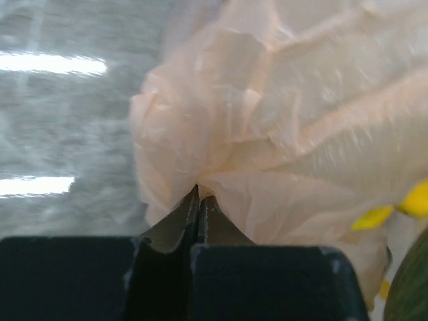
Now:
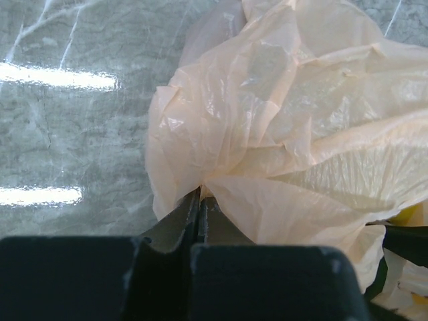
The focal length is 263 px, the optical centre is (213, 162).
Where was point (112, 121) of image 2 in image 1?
[92, 127]
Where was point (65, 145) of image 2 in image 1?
[41, 156]
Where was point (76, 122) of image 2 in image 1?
[51, 131]
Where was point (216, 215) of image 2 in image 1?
on the gripper
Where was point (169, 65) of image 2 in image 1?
[152, 60]
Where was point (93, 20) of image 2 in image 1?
[59, 12]
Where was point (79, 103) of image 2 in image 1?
[52, 110]
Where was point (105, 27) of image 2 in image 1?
[74, 19]
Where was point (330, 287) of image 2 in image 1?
on the gripper
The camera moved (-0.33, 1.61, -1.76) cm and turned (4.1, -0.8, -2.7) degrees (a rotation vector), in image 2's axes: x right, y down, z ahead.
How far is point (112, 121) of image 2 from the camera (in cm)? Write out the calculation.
Match in image 1: (92, 127)
Lens distortion: small
Without the rotation = (92, 127) rotated by (-4.1, 0.8, 2.7) degrees = (99, 141)
Shift in y = 141 - 121 = 20 px
Pixels from centre = 141 - 162 = -21 px
Depth = (focal length * move down - pixels from centre * move ahead) / shift = (263 * 1.61 - (-21) * (-1.76)) / 20 = (423.43 - 36.96) / 20 = 386.47 / 20 = 19.3 cm
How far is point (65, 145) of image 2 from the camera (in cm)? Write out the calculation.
Match in image 1: (41, 156)
Lens distortion: small
Without the rotation = (41, 156) rotated by (-4.1, 0.8, 2.7) degrees = (46, 167)
Shift in y = 167 - 145 = 22 px
Pixels from centre = 167 - 162 = 5 px
Depth = (focal length * move down - pixels from centre * move ahead) / shift = (263 * 1.61 - 5 * (-1.76)) / 22 = (423.43 - (-8.8)) / 22 = 432.23 / 22 = 19.6 cm
